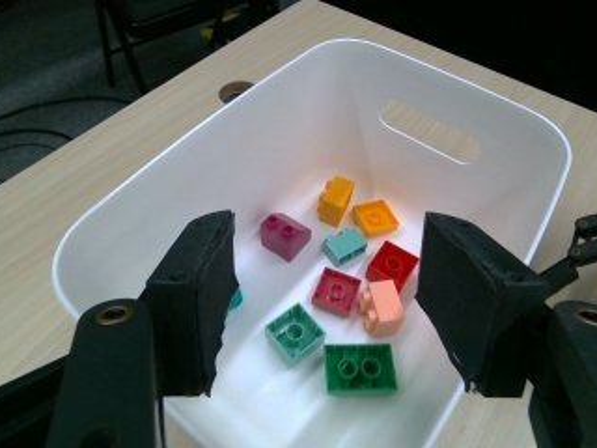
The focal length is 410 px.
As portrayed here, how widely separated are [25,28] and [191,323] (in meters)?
2.22

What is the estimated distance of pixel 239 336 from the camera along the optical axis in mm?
309

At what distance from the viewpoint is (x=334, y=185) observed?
360 mm

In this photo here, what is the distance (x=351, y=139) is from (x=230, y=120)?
0.14 meters

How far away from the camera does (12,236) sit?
0.36m

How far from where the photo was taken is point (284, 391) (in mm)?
290

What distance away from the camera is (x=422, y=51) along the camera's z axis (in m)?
0.56

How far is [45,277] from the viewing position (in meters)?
0.34

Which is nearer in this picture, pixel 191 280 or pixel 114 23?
pixel 191 280

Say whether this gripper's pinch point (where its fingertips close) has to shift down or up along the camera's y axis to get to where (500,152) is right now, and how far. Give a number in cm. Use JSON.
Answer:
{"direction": "up", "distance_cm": 5.7}

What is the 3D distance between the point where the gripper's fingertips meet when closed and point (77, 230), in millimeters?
137

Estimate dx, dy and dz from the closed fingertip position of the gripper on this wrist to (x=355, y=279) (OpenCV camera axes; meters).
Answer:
(0.037, 0.037, 0.213)

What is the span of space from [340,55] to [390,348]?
21.4cm

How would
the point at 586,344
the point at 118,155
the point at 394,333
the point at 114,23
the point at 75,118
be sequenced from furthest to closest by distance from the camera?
the point at 75,118 > the point at 114,23 > the point at 118,155 > the point at 394,333 > the point at 586,344

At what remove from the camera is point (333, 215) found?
1.174 feet

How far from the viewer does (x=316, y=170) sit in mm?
381

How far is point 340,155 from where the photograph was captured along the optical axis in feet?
1.22

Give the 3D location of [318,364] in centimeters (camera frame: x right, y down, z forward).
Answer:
(1.5, 10.5, 30.1)

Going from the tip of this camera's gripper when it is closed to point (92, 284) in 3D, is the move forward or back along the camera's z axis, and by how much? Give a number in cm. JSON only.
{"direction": "forward", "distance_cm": 9.1}

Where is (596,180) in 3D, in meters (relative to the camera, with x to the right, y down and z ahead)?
(0.314, -0.046, 0.426)

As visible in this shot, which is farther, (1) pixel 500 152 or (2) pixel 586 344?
(1) pixel 500 152

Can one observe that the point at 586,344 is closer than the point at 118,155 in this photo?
Yes

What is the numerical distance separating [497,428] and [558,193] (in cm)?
17.4

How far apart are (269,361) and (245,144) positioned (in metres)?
0.16

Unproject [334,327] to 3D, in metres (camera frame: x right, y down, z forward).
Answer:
(0.029, 0.081, 0.319)

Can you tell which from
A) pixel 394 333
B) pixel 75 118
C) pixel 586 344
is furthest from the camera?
pixel 75 118

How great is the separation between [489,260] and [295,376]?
243mm
